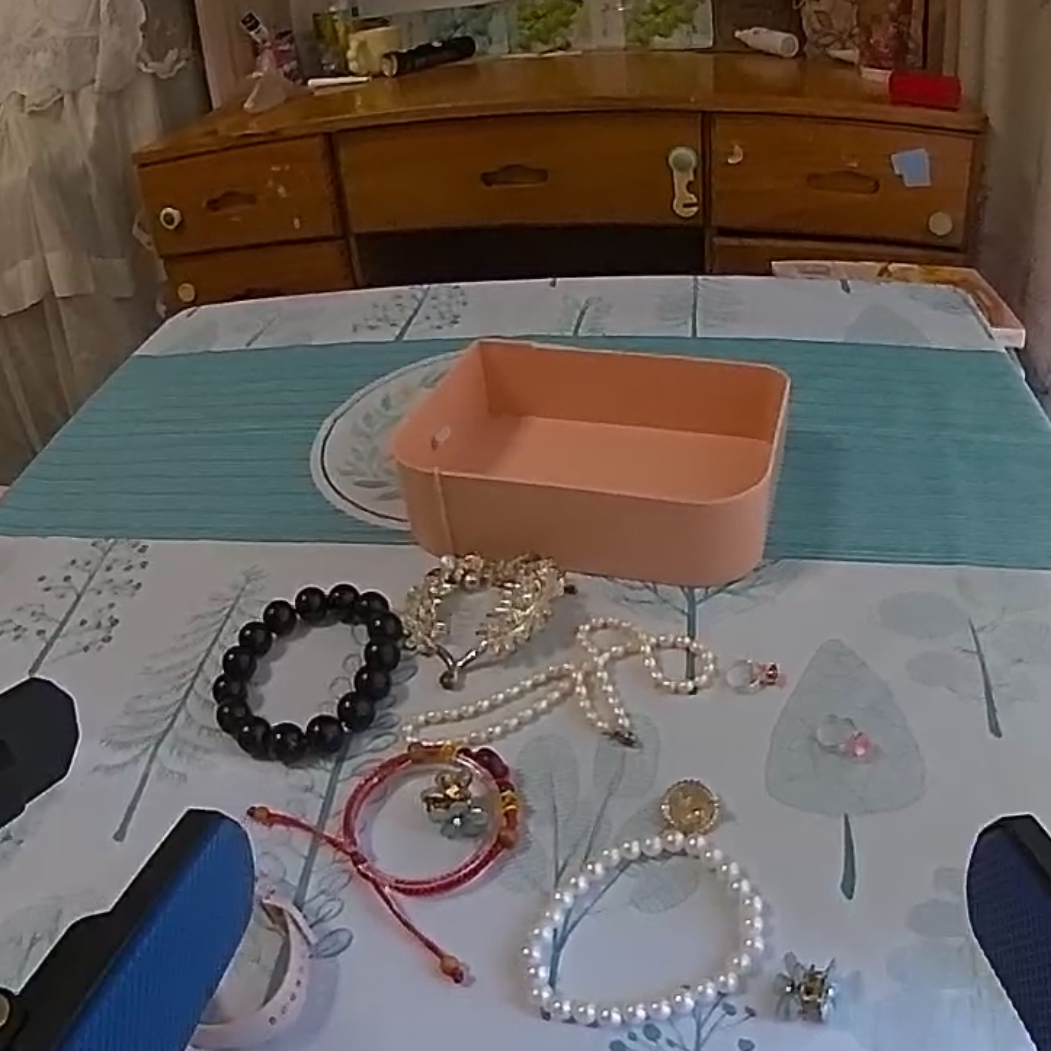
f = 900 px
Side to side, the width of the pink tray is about 21.6 cm.
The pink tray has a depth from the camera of 43.1 cm.
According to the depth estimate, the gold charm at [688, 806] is 35.4 cm from the camera.
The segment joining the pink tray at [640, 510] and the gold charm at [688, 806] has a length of 14.6 cm.
